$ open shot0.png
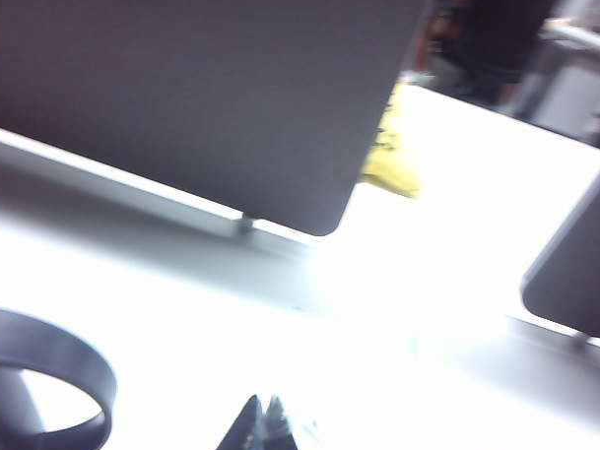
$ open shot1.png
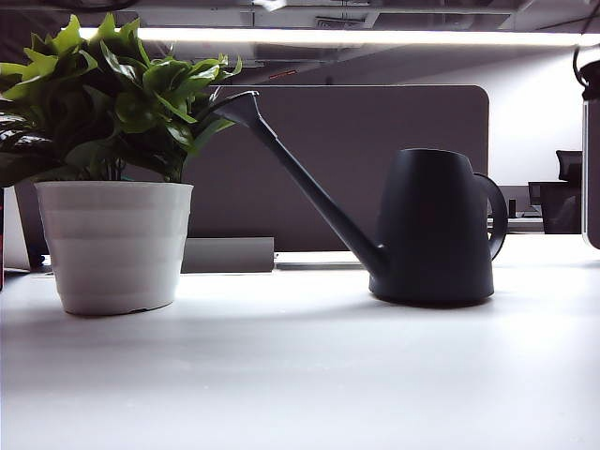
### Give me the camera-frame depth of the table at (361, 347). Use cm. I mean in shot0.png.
42.6 cm

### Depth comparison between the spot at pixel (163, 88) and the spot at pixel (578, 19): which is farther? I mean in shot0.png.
the spot at pixel (578, 19)

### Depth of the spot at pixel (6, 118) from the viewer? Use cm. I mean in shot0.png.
48.8 cm

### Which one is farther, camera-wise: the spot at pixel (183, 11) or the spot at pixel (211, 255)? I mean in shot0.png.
the spot at pixel (211, 255)

